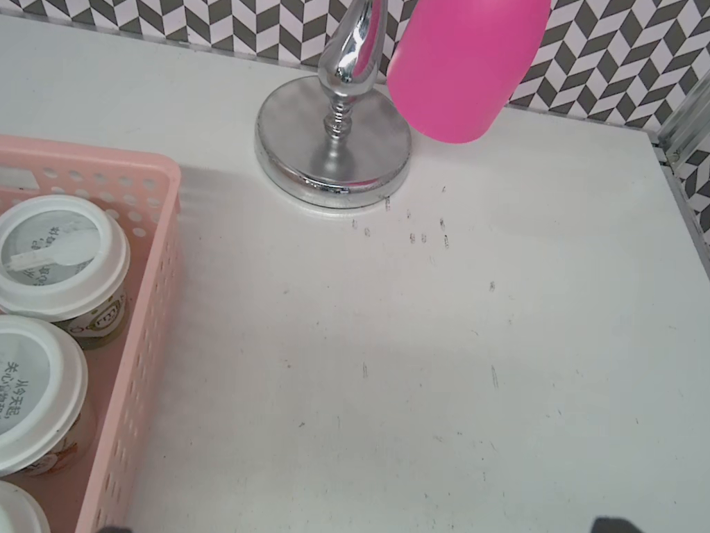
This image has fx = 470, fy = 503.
Prompt: Compute the depth of the spot at pixel (263, 284) in camera coordinates. Tell me briefly.
Response: Looks like 14.0 inches.

Prompt: delta depth the spot at pixel (246, 36) vs the spot at pixel (65, 440)? Tell me briefly.
Response: My estimate is 10.1 inches.

Prompt: The spot at pixel (257, 118) — depth? Tell me briefly.
Response: The camera is 16.8 inches from the spot at pixel (257, 118).

Prompt: Based on this photo, what's the distance between the spot at pixel (257, 118) and the spot at pixel (349, 115)? Tell me briefly.
Response: Close to 3.5 inches.

Prompt: Which sits further from the lens, the spot at pixel (611, 489) or the spot at pixel (473, 232)? Tell me briefly.
Response: The spot at pixel (473, 232) is the farther one.

